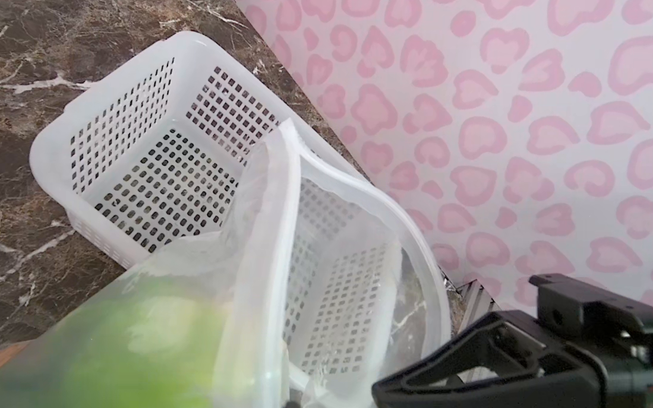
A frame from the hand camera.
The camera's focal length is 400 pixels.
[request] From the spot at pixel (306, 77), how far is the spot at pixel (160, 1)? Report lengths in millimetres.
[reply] 302 millimetres.
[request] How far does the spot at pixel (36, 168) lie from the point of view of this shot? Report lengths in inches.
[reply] 10.4 inches.
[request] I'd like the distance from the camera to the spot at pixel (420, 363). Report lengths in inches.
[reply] 7.9 inches.
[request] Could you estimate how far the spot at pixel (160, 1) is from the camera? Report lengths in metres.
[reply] 0.585 metres.
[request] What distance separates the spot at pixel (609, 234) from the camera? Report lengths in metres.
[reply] 0.671 metres.
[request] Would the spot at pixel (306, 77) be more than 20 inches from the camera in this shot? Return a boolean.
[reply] True
